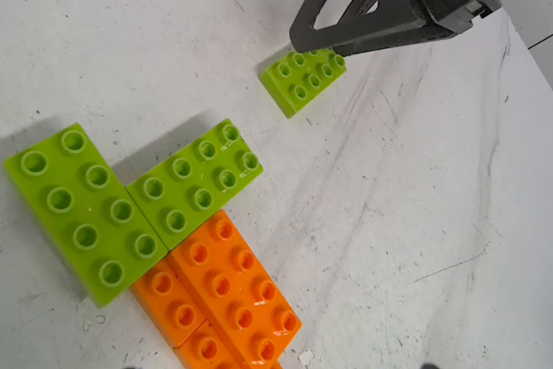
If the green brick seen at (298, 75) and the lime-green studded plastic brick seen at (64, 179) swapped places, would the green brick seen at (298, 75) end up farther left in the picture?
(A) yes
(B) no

(A) yes

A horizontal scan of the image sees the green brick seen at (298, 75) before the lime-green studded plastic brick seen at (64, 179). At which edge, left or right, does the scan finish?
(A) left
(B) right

(A) left

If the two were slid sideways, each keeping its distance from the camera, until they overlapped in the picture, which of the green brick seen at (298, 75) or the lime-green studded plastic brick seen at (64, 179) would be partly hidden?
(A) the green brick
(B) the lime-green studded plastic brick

(A) the green brick

